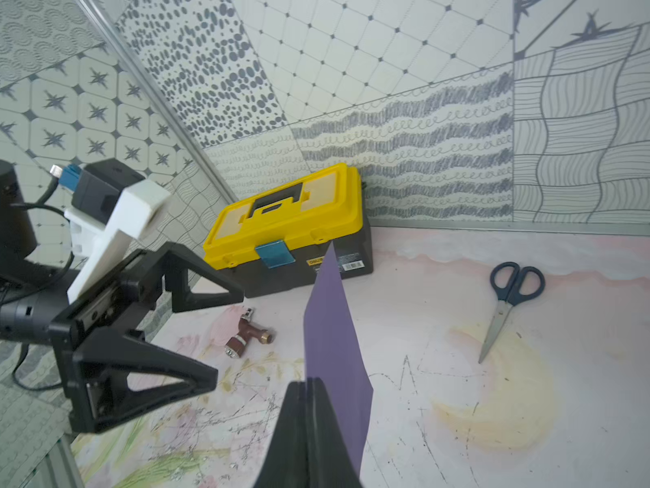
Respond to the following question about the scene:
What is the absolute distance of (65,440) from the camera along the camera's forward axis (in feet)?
2.01

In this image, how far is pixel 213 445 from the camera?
0.47 m

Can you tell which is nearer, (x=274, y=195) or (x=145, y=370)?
(x=145, y=370)

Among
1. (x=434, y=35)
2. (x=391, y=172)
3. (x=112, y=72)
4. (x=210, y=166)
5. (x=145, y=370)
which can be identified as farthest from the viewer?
(x=210, y=166)

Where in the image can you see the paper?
(331, 338)

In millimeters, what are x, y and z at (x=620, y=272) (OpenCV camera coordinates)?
(413, 37, 422)

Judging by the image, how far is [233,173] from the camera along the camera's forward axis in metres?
0.87

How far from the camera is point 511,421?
0.36m

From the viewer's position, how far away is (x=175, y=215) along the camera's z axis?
2.694 feet

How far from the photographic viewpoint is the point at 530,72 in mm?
391

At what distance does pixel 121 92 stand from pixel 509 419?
102.4cm

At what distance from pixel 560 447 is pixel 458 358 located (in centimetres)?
12.5

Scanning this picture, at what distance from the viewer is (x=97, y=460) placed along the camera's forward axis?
54.2 centimetres

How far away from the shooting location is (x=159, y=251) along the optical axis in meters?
0.25

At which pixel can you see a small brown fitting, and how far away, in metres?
[248,335], 0.586 metres

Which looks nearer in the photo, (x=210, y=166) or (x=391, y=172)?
(x=391, y=172)

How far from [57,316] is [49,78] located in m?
0.72

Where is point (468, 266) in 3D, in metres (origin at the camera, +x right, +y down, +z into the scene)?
(0.255, 0.036, 0.518)

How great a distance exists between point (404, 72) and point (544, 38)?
0.572 feet
